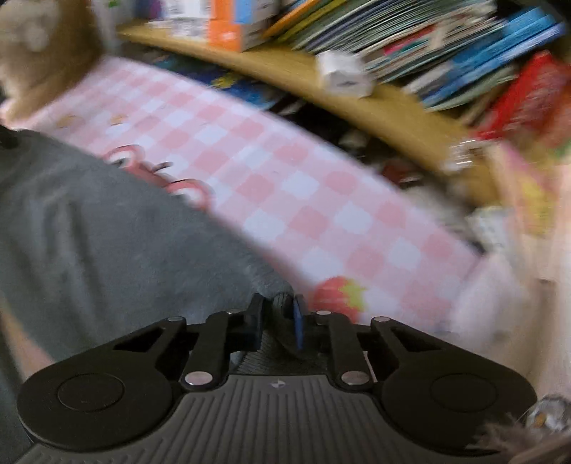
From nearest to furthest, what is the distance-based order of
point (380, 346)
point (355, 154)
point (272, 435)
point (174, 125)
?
point (272, 435), point (380, 346), point (174, 125), point (355, 154)

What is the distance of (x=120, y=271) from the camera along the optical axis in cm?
15.3

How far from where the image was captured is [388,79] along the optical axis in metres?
0.23

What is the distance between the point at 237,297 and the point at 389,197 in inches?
6.20

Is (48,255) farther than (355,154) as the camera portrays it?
No

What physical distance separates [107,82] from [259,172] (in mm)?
322

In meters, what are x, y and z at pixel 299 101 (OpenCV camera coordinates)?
(0.034, -0.212, 0.375)

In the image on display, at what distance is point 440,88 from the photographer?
20.4cm

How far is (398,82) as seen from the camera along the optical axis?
23.9cm

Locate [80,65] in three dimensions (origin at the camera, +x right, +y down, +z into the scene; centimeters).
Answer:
(-36.0, -31.5, 30.5)

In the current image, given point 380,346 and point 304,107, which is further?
point 304,107

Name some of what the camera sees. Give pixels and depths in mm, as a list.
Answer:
- white charger (344,72): 203 mm
- wooden shelf (392,96): 231 mm

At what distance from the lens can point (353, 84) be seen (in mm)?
211

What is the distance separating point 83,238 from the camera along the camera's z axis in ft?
0.53

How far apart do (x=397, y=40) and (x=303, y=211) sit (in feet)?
0.67

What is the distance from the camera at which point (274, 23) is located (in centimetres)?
24.8

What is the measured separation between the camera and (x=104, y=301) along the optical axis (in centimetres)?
14.4

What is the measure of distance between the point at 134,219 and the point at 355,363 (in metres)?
0.17
